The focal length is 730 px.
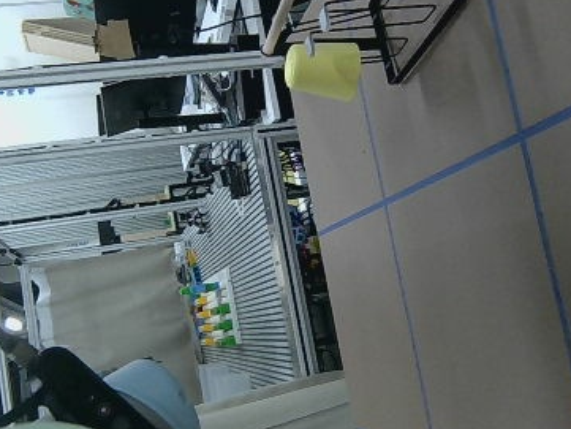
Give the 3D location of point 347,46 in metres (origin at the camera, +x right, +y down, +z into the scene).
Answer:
(0.084, -0.228, 0.985)

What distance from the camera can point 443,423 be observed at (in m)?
1.111

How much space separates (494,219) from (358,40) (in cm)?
36.1

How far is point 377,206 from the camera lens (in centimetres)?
126.0

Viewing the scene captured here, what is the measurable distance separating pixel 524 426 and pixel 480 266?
198 millimetres

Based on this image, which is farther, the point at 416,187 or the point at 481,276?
the point at 416,187

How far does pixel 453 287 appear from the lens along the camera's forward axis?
1.004 metres

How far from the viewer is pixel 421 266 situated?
110.4 cm

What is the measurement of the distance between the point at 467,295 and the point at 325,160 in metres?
0.643

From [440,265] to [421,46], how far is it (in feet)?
1.009

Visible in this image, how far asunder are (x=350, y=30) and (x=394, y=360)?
57.2 centimetres

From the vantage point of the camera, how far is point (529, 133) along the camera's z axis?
2.477 ft

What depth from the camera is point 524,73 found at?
2.452 feet

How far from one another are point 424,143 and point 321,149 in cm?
53.8

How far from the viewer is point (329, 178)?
1528 mm

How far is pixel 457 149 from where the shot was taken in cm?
92.0

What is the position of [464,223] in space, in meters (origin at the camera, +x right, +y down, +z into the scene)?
(0.232, 0.012, 0.939)

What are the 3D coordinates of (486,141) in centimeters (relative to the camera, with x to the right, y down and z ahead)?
(23.6, -8.5, 84.8)

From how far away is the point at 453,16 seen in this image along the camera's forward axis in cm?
87.2
